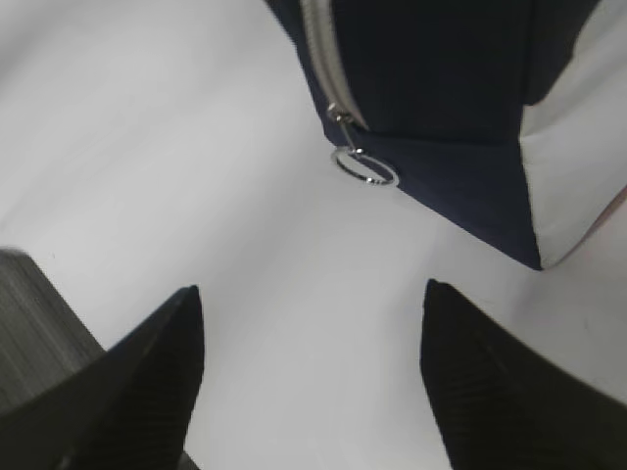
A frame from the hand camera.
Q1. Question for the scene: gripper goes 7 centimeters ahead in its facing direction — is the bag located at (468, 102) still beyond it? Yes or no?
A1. no

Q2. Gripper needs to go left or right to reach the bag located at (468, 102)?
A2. right

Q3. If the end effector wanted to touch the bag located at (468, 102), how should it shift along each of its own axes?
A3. 4.5 centimeters to the right, 4.6 centimeters up, 3.6 centimeters forward

